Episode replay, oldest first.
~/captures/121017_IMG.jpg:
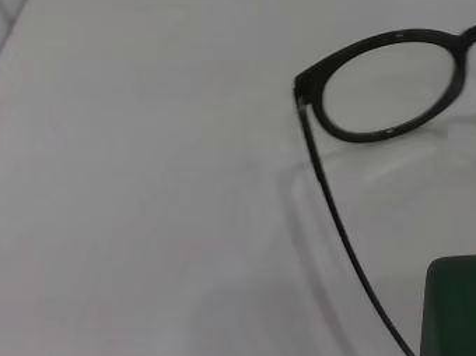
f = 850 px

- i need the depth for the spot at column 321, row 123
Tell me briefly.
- The depth is 35.7 cm.
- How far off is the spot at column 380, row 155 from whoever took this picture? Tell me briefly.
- Estimated at 34.8 cm.
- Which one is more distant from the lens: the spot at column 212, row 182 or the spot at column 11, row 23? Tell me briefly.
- The spot at column 11, row 23 lies farther out.
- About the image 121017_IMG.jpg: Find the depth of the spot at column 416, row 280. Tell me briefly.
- Roughly 30.9 cm from the viewpoint.
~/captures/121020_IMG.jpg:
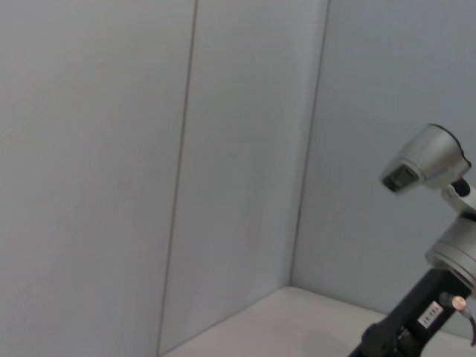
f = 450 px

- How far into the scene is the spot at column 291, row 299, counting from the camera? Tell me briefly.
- It's roughly 76.9 cm from the lens.
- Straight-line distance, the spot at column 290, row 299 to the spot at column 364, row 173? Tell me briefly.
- Roughly 24.6 cm.
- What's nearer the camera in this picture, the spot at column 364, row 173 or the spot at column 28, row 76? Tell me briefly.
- The spot at column 28, row 76 sits closer.
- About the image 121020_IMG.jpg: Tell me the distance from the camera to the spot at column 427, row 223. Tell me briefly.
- That's 70.2 cm.
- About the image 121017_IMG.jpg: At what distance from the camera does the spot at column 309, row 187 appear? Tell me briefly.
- The spot at column 309, row 187 sits about 34.8 cm away.
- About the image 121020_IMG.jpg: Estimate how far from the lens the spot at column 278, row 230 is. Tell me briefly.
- Estimated at 73.9 cm.
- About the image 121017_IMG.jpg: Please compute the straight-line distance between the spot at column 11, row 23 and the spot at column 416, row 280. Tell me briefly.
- Best guess: 26.9 cm.
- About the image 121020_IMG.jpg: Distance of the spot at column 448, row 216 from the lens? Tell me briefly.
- Looks like 68.7 cm.
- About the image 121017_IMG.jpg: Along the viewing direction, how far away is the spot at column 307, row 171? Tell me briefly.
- Somewhere near 35.4 cm.
